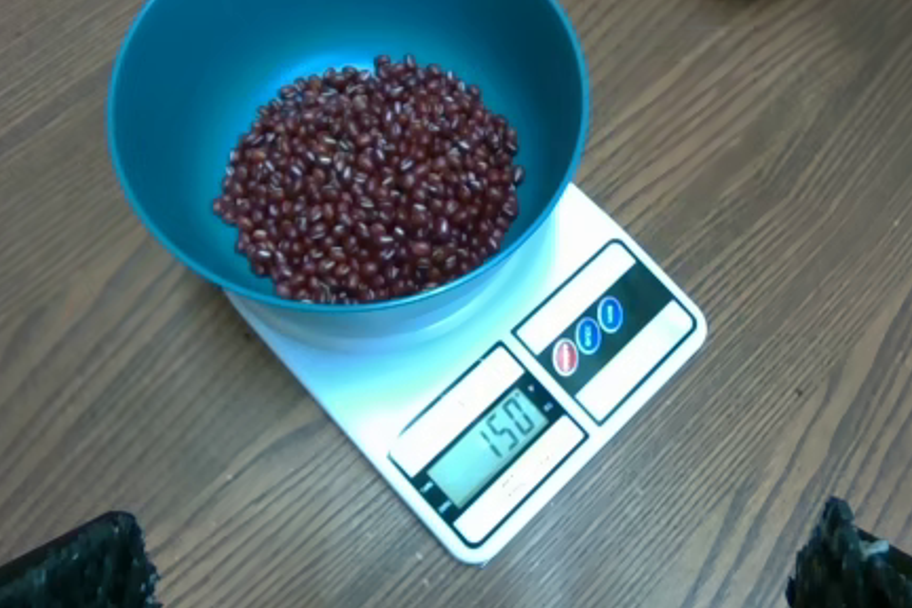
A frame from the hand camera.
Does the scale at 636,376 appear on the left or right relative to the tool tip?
right
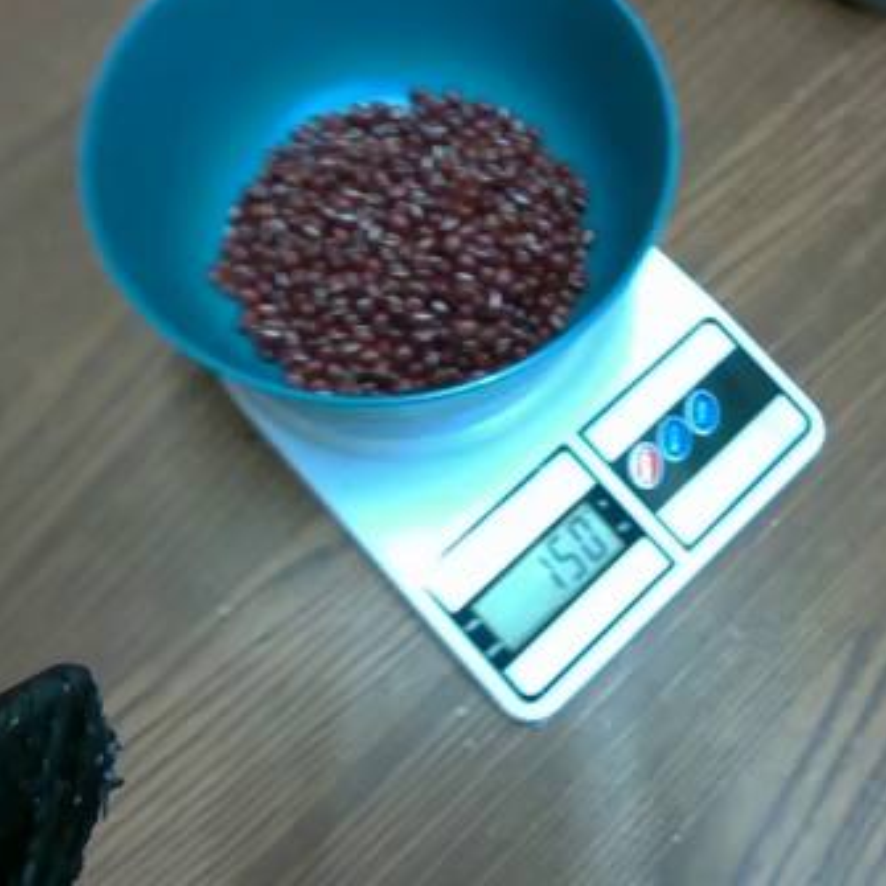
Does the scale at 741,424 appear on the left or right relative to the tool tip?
right
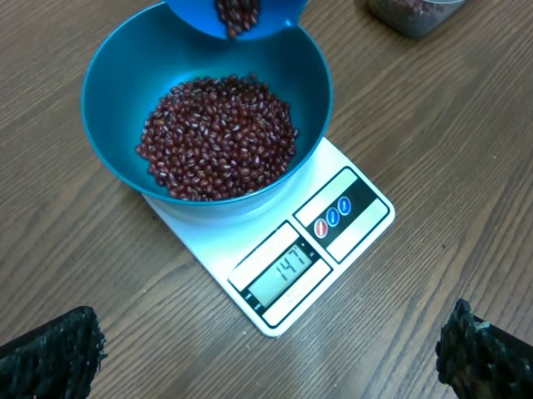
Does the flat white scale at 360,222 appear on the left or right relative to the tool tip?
right
